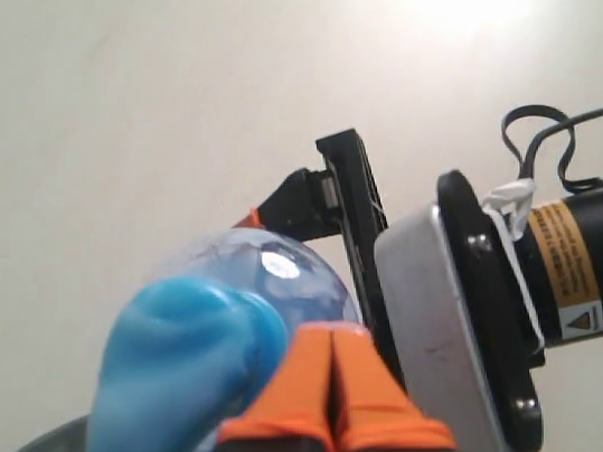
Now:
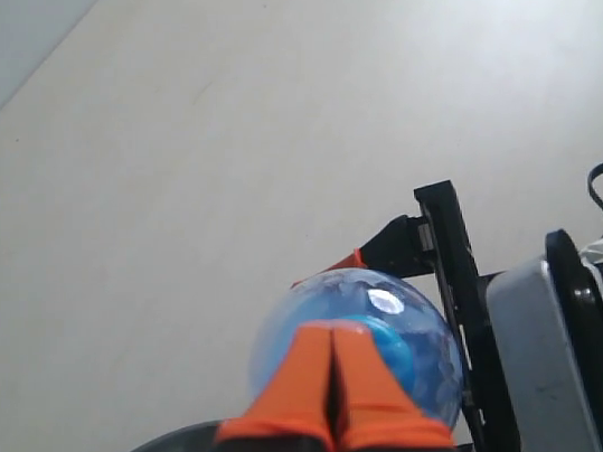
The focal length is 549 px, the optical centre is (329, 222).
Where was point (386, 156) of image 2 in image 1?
[305, 111]
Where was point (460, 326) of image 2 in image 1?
[364, 286]
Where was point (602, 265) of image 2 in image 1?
[509, 213]
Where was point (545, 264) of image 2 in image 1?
[435, 209]
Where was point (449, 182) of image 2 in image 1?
[353, 131]
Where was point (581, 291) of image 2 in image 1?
[475, 238]
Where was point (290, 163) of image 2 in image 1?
[199, 122]
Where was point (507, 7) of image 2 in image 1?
out of view
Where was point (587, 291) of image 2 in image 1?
[482, 238]
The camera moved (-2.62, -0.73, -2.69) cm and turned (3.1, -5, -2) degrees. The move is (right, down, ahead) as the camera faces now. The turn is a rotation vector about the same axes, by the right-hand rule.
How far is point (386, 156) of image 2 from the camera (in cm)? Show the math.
Match in image 1: (305, 111)
Lens distortion: small
Without the rotation = (305, 111) rotated by (-3.1, 5, 2) degrees = (356, 142)
Parallax in x = 356 - 386 = -30 px
Pixels from centre = 356 - 329 = 27 px
Depth = (focal length · move right - pixels from centre · move ahead) / parallax = (549 · (-2.62) - 27 · (-2.69)) / (-30) = (-1438.38 - (-72.63)) / (-30) = -1365.75 / (-30) = 45.5 cm
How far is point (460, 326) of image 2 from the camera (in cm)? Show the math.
Match in image 1: (364, 286)
Lens distortion: small
Without the rotation = (364, 286) rotated by (-3.1, 5, 2) degrees = (410, 319)
Parallax in x = 410 - 460 = -50 px
Pixels from centre = 410 - 329 = 81 px
Depth = (focal length · move right - pixels from centre · move ahead) / parallax = (549 · (-2.62) - 81 · (-2.69)) / (-50) = (-1438.38 - (-217.89)) / (-50) = -1220.49 / (-50) = 24.4 cm
